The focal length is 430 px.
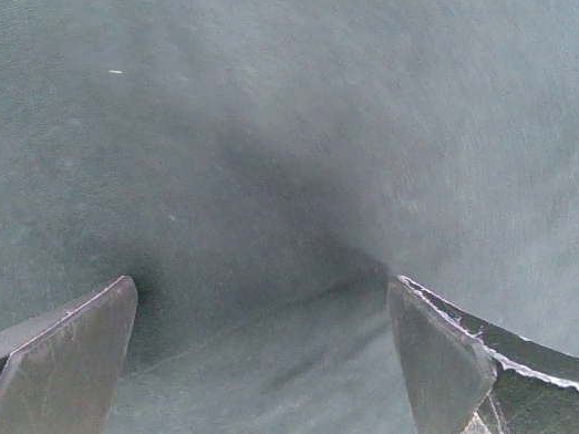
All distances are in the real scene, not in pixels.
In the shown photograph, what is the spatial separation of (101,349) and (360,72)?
0.112 m

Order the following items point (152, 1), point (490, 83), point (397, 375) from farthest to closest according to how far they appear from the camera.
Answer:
point (397, 375) > point (490, 83) > point (152, 1)

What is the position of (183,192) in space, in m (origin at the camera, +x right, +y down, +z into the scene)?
(-0.035, -0.008, 0.140)

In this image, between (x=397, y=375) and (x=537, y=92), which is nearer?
(x=537, y=92)

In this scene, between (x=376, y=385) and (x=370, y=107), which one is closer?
(x=370, y=107)

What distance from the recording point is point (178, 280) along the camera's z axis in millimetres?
149

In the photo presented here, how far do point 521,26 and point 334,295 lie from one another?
0.359 feet

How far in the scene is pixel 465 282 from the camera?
0.166 m

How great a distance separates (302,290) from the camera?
0.157 m

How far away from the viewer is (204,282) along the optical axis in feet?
0.495

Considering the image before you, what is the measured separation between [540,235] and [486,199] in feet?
0.094

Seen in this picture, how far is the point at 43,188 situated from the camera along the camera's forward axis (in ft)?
0.440

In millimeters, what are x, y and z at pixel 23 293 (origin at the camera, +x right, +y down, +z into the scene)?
(-90, 26, 144)

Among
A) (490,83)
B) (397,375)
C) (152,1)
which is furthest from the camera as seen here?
(397,375)

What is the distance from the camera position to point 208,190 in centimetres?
14.1

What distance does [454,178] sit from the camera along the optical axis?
15.2cm

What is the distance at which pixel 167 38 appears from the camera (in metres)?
0.125

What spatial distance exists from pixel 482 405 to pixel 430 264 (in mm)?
84

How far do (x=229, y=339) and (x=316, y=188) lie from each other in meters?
0.064

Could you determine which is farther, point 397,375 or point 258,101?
point 397,375

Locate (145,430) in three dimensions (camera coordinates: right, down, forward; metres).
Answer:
(-0.056, 0.083, 0.167)

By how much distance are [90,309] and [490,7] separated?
148 millimetres

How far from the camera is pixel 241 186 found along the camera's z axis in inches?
5.61
